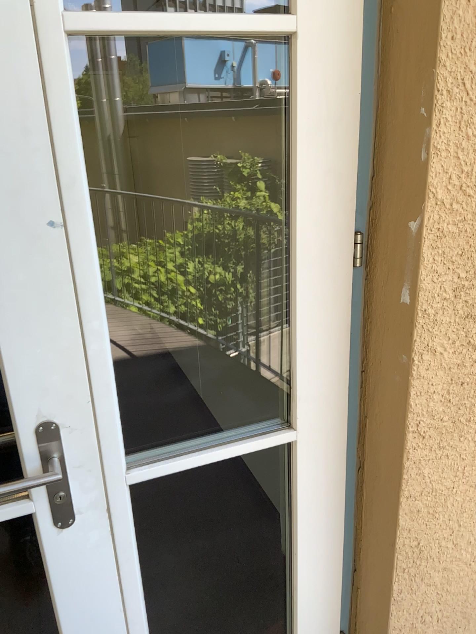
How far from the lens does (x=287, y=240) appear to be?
1.02m

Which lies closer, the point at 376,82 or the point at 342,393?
the point at 376,82

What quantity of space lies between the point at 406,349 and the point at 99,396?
579 mm

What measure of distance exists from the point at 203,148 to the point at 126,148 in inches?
67.5

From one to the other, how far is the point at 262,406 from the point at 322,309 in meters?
1.21

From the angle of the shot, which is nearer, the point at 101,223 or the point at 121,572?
the point at 121,572

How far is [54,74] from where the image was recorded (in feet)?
2.51

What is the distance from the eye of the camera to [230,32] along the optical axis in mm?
862

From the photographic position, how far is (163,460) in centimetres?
107

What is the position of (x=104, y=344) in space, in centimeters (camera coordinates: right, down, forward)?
(-23, 6, 92)

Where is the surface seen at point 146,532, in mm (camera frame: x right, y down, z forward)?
(-365, 897, 2135)

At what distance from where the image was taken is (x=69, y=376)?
36.3 inches

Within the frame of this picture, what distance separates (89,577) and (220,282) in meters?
1.41

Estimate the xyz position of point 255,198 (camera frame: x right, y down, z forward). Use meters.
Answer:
(0.06, -0.38, 1.80)

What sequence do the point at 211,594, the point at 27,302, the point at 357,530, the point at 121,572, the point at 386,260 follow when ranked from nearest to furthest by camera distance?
the point at 27,302 → the point at 386,260 → the point at 121,572 → the point at 357,530 → the point at 211,594

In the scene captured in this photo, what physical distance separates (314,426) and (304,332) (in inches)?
8.9

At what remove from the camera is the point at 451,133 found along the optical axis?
879 millimetres

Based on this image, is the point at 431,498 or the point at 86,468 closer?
the point at 86,468

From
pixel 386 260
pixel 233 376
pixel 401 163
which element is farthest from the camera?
pixel 233 376

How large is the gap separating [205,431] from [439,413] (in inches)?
79.0

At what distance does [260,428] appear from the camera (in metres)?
1.13

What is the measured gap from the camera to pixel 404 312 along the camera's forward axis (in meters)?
0.99

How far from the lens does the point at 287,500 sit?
1.27 m
